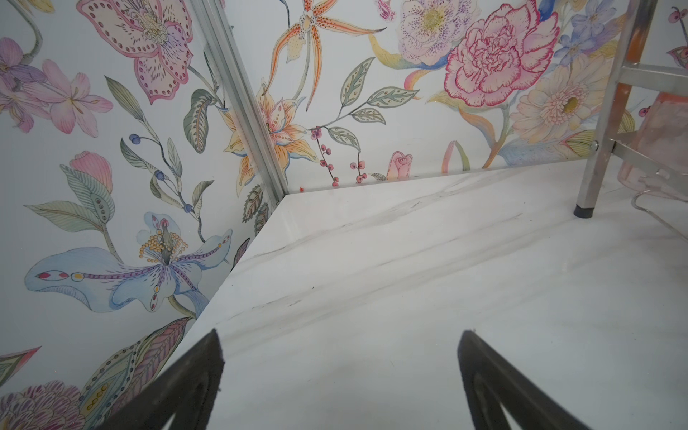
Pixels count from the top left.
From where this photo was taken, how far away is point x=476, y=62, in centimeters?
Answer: ~39cm
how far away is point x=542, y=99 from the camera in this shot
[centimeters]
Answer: ~40cm
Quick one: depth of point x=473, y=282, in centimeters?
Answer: ~25cm
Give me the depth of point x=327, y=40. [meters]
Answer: ~0.41m
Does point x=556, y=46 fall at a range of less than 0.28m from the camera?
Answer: nope
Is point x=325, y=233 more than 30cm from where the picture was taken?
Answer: yep
